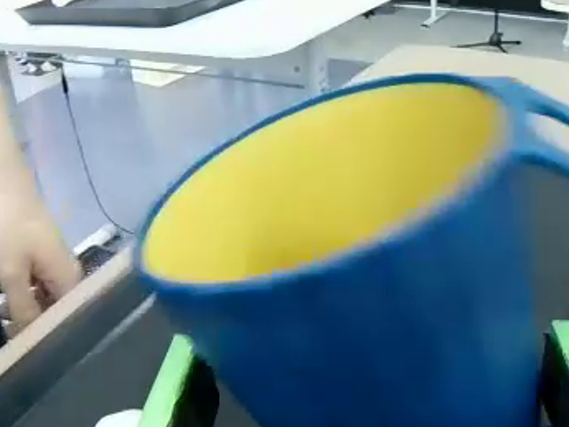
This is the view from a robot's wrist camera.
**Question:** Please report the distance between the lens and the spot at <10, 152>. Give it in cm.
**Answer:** 36 cm.

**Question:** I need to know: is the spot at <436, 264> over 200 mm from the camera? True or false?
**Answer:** False.

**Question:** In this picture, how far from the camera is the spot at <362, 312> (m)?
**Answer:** 0.08 m.

